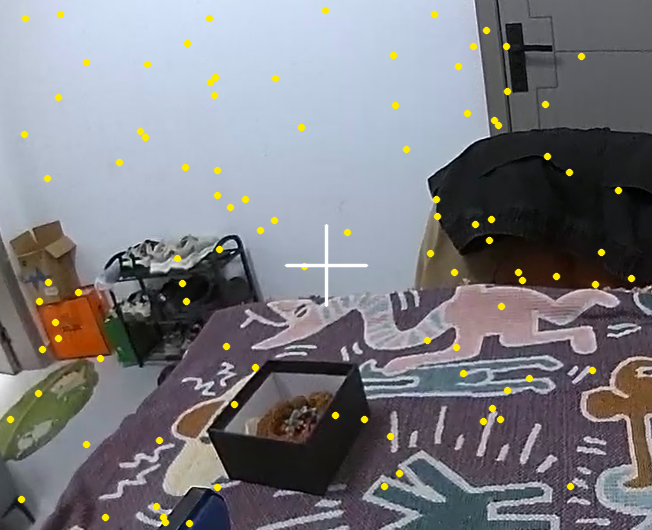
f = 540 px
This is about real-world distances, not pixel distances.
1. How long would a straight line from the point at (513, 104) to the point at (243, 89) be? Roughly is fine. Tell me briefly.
I'd say 3 feet.
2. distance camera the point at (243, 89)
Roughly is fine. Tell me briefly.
It's roughly 6 feet from the lens.
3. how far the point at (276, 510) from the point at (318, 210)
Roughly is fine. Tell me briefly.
Around 6 feet.
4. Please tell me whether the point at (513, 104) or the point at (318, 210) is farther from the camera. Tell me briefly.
The point at (318, 210) is further away.
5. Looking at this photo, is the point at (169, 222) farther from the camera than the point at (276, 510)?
Yes.
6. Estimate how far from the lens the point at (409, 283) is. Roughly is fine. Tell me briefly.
I'd estimate 7 feet.
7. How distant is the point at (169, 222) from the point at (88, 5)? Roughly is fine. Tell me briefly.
Around 4 feet, point to point.
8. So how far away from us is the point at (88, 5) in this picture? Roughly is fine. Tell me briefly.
7 feet.
